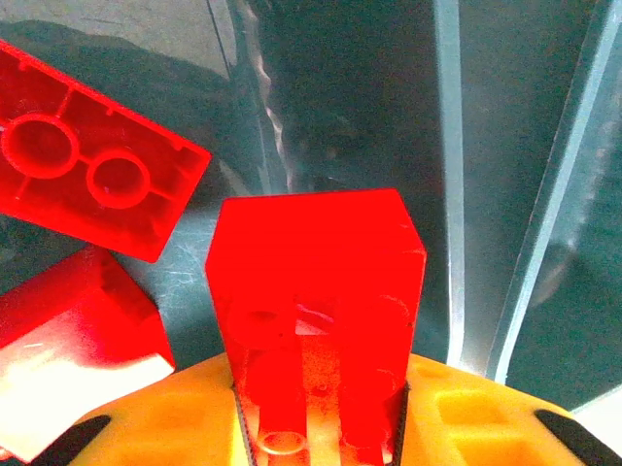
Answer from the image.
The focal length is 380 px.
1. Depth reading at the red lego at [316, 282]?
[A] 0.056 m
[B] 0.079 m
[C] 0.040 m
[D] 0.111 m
A
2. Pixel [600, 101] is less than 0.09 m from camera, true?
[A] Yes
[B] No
B
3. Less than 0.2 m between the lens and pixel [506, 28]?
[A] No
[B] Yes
B
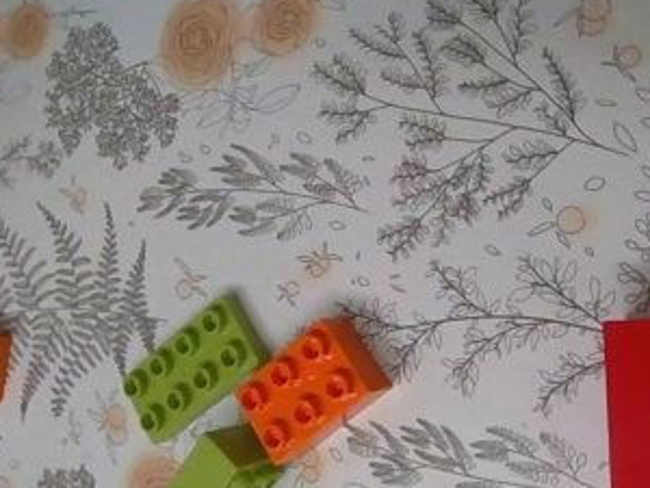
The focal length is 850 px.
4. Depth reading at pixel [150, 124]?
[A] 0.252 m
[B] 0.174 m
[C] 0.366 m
C
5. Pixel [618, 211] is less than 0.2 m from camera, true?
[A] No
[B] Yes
A
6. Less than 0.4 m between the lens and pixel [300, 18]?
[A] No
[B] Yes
B
